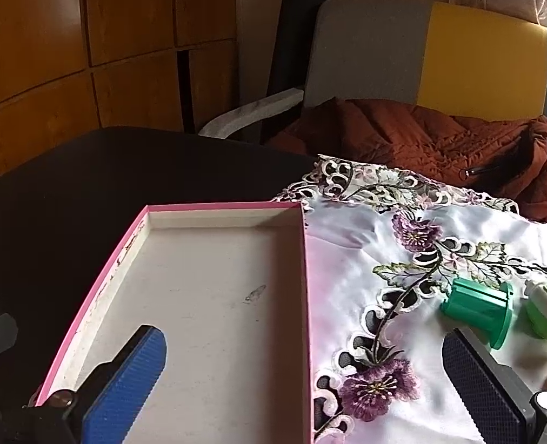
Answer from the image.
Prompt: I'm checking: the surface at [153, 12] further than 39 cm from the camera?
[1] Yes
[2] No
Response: [1]

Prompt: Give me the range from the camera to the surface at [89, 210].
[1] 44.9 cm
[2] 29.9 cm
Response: [1]

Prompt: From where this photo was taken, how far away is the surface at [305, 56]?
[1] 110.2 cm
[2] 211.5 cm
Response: [1]

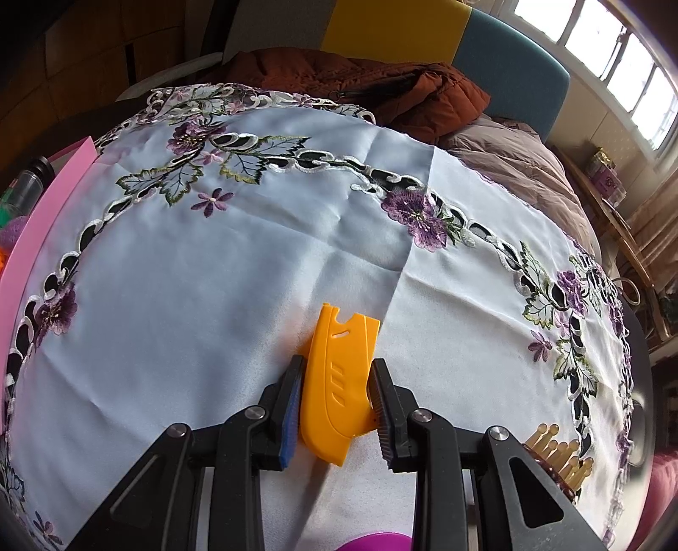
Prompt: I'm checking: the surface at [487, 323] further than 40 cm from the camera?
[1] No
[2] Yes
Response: [1]

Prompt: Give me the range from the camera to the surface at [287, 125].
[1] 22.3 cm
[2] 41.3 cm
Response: [1]

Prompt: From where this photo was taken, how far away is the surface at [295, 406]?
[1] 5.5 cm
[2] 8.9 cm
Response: [2]

